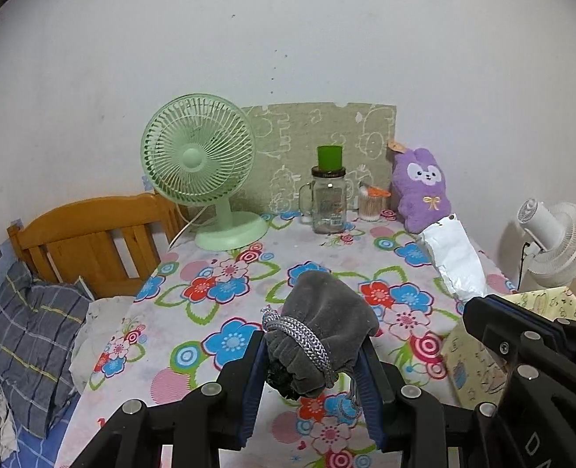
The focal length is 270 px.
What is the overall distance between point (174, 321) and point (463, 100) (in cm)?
83.0

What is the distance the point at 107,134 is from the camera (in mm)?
616

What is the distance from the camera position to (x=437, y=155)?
2.064ft

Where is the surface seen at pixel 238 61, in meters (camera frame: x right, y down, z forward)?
(-0.125, -0.419, 0.550)

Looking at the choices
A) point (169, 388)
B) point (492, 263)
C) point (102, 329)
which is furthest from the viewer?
point (102, 329)

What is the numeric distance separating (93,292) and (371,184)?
1023mm

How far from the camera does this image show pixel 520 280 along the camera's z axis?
1.969 ft

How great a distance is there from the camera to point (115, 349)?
12.67 inches

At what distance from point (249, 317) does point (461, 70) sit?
0.774 metres

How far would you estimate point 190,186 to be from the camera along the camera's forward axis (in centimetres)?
46.2

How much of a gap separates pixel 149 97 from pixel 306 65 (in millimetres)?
403

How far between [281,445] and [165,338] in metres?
0.229

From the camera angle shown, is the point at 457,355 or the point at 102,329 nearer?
the point at 457,355

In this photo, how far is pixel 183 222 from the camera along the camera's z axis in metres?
0.707

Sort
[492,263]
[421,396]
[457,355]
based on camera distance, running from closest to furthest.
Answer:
[421,396] → [457,355] → [492,263]

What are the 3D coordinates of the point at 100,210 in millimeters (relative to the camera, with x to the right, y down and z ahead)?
(-578, -90, 685)

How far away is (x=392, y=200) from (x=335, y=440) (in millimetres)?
603

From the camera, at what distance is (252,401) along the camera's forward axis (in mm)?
75

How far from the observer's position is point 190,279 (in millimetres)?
478

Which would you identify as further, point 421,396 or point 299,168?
point 299,168

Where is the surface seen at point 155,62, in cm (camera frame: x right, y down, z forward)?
(-34.7, -45.5, 53.6)

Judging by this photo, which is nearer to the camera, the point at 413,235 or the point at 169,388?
the point at 169,388

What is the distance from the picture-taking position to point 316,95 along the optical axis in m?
0.588
